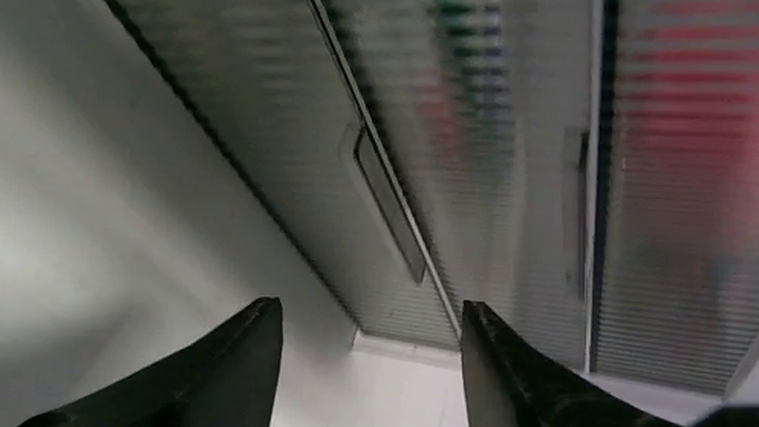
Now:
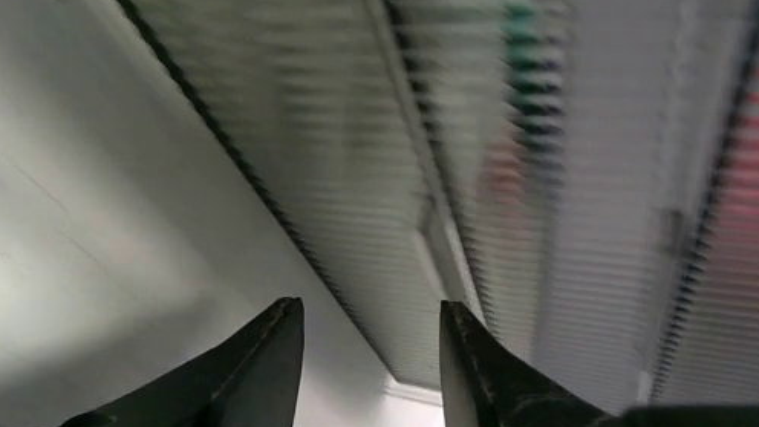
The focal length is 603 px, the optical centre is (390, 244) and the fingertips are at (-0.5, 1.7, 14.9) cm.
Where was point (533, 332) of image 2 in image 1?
[479, 275]
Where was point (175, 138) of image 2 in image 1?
[125, 81]
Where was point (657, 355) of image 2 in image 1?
[593, 284]
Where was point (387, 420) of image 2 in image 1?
[356, 375]
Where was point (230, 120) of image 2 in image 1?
[174, 58]
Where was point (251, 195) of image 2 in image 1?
[202, 137]
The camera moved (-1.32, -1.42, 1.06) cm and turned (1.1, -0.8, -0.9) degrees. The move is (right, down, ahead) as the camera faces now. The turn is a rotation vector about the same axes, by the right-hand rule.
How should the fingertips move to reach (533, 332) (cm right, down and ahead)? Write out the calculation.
In image 1: (479, 275)
Lens distortion: small
Corrected for the turn = (479, 275) rotated by (-1.1, 0.8, 0.9) degrees = (487, 288)
Shift in x = 487 - 533 = -46 px
Pixels from centre = 487 - 390 = 97 px
Depth = (focal length · move right - pixels from centre · move ahead) / shift = (603 · (-1.32) - 97 · 1.06) / (-46) = (-795.96 - 102.82) / (-46) = -898.78 / (-46) = 19.5 cm
Right of the camera = (x - centre x) · depth / focal length = (533 - 390) · 19.5 / 603 = 4.6 cm
Down from the camera = (y - centre y) · depth / focal length = (332 - 244) · 19.5 / 603 = 2.8 cm
Offset = (right, down, depth) - fingertips = (4.6, 2.8, 19.5) - (-0.5, 1.7, 14.9) = (5.1, 1.1, 4.6) cm
Between the fingers? no
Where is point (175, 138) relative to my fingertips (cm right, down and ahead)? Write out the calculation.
In image 1: (125, 81)
Lens distortion: small
Corrected for the turn = (125, 81) rotated by (-1.1, 0.8, 0.9) degrees = (139, 90)
Shift in y = 90 - 138 = -48 px
Pixels from centre = 90 - 244 = -154 px
Depth = (focal length · move down - pixels from centre · move ahead) / shift = (603 · (-1.42) - (-154) · 1.06) / (-48) = (-856.26 - (-163.24)) / (-48) = -693.02 / (-48) = 14.4 cm
Right of the camera = (x - centre x) · depth / focal length = (175 - 390) · 14.4 / 603 = -5.1 cm
Down from the camera = (y - centre y) · depth / focal length = (138 - 244) · 14.4 / 603 = -2.5 cm
Offset = (right, down, depth) - fingertips = (-5.1, -2.5, 14.4) - (-0.5, 1.7, 14.9) = (-4.6, -4.2, -0.5) cm
Between the fingers? no
